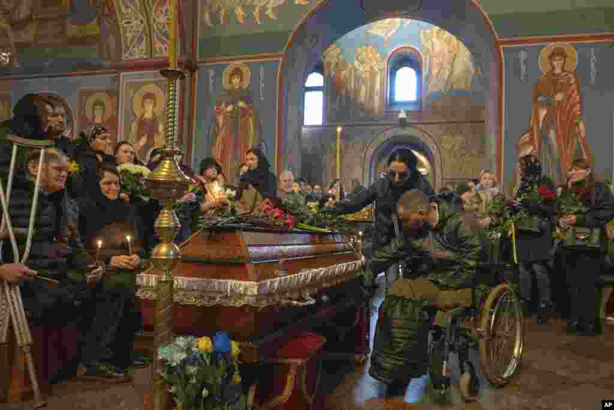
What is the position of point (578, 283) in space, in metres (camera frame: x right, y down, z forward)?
(2.89, 0.83, 5.66)

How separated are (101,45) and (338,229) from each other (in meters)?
8.02

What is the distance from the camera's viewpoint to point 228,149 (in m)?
10.0

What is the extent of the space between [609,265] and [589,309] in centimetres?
113

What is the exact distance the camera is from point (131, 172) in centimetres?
403

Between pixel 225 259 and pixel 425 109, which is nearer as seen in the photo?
pixel 225 259

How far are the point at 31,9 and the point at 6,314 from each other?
10317mm

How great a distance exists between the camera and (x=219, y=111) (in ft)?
33.0

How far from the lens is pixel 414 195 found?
3.34 meters

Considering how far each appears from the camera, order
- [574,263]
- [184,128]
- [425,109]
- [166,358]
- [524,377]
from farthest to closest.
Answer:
1. [425,109]
2. [184,128]
3. [574,263]
4. [524,377]
5. [166,358]

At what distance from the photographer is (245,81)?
9984 mm

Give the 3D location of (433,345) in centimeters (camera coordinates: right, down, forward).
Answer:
(77, 85, 324)

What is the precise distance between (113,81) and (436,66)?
40.3 feet

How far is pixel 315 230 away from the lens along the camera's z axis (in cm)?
372

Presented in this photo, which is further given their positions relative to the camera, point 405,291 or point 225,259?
point 405,291

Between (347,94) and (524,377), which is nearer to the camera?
(524,377)

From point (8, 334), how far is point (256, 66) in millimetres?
7899

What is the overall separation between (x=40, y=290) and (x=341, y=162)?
16.9 m

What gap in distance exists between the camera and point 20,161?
2998 millimetres

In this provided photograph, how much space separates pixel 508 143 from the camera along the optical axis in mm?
8984

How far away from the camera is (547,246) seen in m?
6.43

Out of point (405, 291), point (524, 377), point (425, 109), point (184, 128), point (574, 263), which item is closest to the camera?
point (405, 291)

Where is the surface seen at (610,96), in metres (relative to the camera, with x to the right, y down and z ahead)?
(4.90, -1.74, 8.58)
